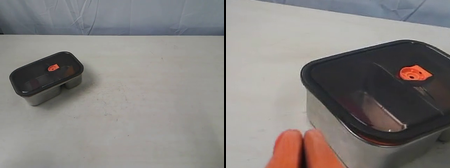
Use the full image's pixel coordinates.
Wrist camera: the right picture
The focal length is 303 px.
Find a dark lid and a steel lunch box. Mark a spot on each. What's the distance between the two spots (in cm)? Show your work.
Dark lid: at (368, 77), depth: about 34.9 cm
Steel lunch box: at (349, 136), depth: about 28.9 cm
Gap in the image plane: about 6.3 cm
Depth gap = 34.9 - 28.9 = 6.0 cm
Total distance = sqrt(gap in the image plane^2 + depth gap^2) = sqrt(6.3^2 + 6.0^2) = 8.7 cm
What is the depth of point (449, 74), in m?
0.368
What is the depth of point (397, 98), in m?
0.320
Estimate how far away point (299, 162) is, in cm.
9.1
